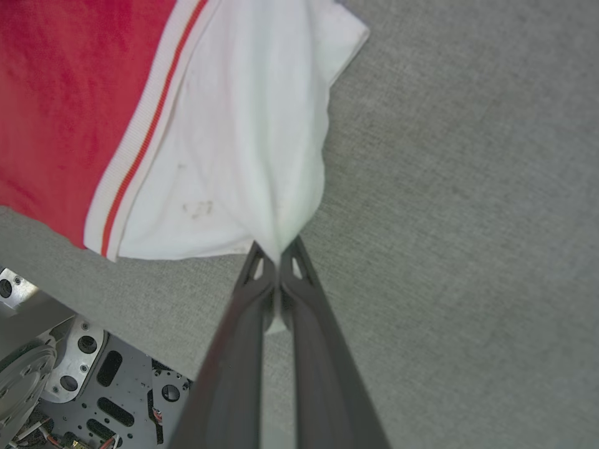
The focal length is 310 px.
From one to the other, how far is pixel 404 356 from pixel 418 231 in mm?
65

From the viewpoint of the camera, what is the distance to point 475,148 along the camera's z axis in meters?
0.140

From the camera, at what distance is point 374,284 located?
6.00 inches

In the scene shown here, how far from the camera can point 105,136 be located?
0.448 ft

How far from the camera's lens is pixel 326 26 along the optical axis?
12.9 centimetres

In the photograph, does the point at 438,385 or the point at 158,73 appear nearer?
the point at 158,73

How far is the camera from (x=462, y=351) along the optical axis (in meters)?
0.155

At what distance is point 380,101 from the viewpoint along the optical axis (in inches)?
5.47

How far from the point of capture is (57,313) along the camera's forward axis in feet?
1.233

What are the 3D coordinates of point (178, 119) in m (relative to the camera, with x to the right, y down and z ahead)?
(-0.056, -0.048, 0.134)

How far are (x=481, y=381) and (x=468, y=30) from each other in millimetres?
163

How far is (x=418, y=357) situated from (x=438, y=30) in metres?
0.152

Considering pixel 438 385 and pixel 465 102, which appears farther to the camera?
pixel 438 385

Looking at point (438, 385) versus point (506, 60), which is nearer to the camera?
point (506, 60)

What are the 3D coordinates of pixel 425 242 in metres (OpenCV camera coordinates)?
(0.058, 0.008, 0.147)

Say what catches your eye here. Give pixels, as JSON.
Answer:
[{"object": "white sleeve", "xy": [249, 156]}]

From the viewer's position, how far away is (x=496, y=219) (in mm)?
143

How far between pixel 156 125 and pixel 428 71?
124 mm
